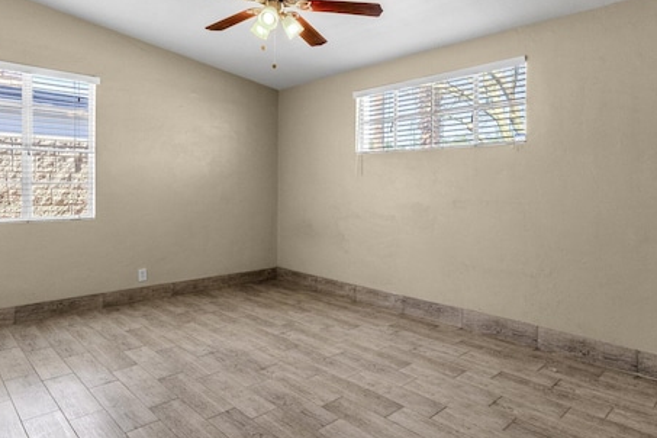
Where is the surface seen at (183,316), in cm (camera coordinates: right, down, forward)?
(-141, 95, 435)

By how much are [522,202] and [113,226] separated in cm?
416

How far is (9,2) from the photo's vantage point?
400cm

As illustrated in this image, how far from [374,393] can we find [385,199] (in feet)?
7.38

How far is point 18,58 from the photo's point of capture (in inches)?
160

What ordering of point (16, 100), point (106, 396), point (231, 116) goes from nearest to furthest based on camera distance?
point (106, 396) < point (16, 100) < point (231, 116)

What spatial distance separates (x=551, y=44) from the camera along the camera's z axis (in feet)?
9.91

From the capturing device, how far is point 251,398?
267cm

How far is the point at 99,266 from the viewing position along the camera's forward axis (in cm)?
465

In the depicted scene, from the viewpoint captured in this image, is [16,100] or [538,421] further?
[16,100]

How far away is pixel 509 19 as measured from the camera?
3.09 metres

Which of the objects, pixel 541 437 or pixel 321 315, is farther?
pixel 321 315

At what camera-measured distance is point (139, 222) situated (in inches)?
191

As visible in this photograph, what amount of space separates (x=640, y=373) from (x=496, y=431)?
1.38 m

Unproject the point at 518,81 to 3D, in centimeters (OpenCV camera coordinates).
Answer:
(164, -118, 329)

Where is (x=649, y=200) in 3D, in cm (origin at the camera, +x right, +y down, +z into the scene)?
(223, -12, 262)

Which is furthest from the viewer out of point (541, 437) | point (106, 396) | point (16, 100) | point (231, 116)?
point (231, 116)

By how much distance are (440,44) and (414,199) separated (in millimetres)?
1553

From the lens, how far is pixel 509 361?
3046mm

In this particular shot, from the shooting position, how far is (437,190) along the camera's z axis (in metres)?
3.93

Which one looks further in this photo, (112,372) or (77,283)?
(77,283)

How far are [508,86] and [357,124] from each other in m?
1.83

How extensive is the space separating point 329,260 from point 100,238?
97.8 inches
